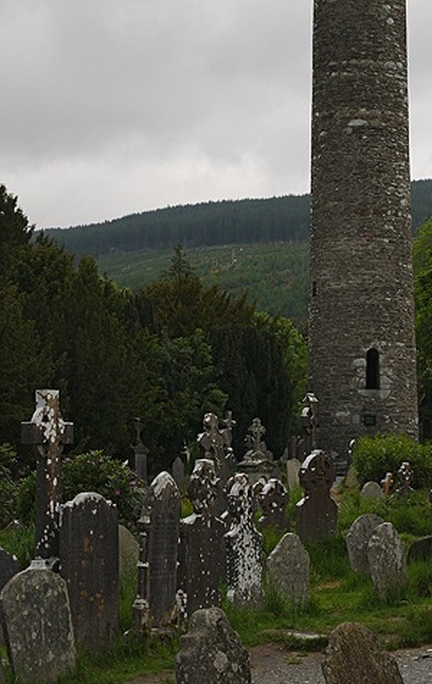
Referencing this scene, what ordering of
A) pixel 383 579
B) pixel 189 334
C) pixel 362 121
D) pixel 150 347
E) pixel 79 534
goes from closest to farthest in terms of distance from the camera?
pixel 79 534
pixel 383 579
pixel 362 121
pixel 150 347
pixel 189 334

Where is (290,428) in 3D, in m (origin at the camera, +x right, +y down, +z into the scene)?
(2.42, 2.80, 35.18)

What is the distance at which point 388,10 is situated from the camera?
24.5 meters

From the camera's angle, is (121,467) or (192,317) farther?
(192,317)

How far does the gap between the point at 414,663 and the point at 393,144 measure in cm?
1777

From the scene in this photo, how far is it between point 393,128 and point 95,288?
8.86 m

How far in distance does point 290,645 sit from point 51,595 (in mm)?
2261

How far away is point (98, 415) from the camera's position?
974 inches

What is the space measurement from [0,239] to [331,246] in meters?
8.29

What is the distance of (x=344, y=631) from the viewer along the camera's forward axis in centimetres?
599

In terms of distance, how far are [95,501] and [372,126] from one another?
17.1 metres

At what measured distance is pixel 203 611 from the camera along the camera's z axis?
5.63 metres

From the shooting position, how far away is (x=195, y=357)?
33217mm

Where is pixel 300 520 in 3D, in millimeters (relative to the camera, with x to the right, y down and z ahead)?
(1020, 2154, 13157)

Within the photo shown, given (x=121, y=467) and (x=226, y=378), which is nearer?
(x=121, y=467)

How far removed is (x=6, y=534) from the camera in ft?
40.9

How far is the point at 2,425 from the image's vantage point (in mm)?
20334

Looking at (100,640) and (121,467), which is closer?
(100,640)

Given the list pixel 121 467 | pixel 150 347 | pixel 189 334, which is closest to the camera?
pixel 121 467

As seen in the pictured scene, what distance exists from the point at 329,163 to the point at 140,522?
53.8 ft

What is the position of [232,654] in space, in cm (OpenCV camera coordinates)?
(8, 157, 551)

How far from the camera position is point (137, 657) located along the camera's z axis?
352 inches

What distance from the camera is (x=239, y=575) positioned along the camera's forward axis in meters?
10.3
